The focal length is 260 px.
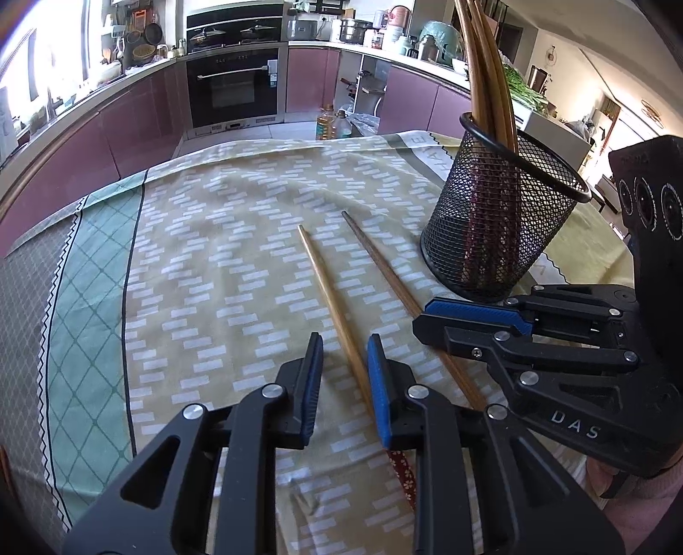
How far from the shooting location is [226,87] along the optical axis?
1.57 m

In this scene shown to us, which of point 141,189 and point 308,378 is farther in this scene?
point 141,189

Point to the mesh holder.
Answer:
(500, 239)

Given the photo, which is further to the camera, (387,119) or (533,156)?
(387,119)

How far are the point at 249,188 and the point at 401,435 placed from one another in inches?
7.81

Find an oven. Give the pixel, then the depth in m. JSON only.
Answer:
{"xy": [233, 86], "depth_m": 1.587}

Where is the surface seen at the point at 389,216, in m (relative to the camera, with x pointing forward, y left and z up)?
(0.196, -0.035, 0.046)

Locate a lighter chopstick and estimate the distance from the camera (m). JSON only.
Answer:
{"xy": [329, 295], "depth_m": 0.146}

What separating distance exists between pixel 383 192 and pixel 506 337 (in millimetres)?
163

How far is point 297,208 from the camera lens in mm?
191

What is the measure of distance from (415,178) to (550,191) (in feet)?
0.53

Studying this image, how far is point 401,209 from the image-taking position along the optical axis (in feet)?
0.67

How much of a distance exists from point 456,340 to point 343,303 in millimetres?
64

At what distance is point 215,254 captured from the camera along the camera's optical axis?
0.509 ft

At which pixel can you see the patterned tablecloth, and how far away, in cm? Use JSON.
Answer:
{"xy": [222, 265], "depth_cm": 15.1}

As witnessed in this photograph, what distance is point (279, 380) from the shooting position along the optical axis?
91 mm

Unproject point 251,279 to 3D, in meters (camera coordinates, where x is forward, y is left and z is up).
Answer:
(0.147, 0.054, -0.002)

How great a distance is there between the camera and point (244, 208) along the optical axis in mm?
184

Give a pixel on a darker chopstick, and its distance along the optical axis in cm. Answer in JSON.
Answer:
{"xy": [380, 265], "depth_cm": 16.4}

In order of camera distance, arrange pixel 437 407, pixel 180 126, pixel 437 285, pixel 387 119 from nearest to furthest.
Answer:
pixel 437 407 → pixel 437 285 → pixel 387 119 → pixel 180 126

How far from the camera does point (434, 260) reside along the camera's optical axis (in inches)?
6.49

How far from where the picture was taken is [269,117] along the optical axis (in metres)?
1.96
